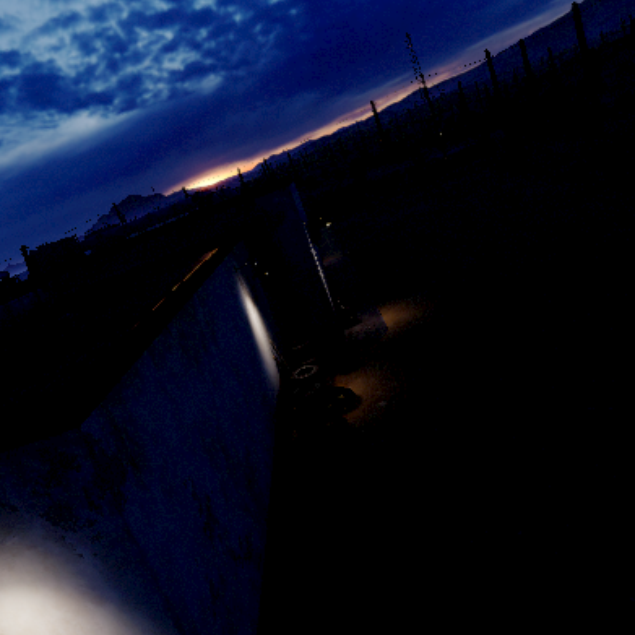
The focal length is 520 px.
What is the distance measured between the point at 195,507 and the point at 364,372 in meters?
8.34

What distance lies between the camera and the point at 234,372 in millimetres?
8097

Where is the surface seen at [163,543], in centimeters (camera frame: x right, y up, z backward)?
(-124, -181, -402)

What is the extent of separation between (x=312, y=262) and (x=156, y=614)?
438 inches

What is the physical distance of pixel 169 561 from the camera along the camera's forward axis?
403 centimetres

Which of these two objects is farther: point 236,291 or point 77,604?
point 236,291

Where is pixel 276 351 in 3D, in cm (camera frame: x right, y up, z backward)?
(-100, -82, -1206)

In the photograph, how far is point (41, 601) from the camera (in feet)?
12.3

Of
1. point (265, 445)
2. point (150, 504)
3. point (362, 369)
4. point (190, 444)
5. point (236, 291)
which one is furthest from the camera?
point (362, 369)

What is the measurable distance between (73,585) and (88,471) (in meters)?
1.00

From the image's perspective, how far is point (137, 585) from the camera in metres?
3.73

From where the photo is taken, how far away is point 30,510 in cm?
354

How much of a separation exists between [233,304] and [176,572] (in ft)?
20.1

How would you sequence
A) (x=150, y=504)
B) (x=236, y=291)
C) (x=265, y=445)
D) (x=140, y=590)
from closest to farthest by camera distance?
(x=140, y=590) → (x=150, y=504) → (x=265, y=445) → (x=236, y=291)

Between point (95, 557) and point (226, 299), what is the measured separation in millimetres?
6028

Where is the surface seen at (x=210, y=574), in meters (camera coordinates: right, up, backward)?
(-1.01, -2.38, -4.70)

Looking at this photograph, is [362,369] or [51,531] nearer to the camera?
[51,531]

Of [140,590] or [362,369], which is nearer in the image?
[140,590]

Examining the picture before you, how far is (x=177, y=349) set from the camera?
5876mm

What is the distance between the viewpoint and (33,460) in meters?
3.43

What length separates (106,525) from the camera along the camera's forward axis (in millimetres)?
3590

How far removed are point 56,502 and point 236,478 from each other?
3.06 meters

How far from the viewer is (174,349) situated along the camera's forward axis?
5769mm
